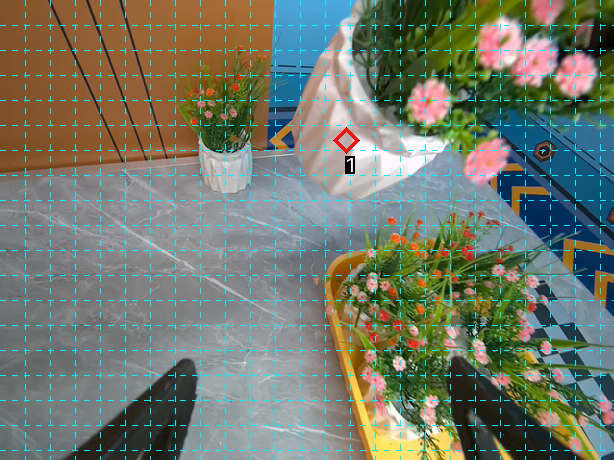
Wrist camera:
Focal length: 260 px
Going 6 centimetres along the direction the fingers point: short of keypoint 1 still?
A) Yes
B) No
A) Yes
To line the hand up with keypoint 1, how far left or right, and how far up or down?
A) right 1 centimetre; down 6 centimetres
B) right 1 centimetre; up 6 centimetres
B) right 1 centimetre; up 6 centimetres
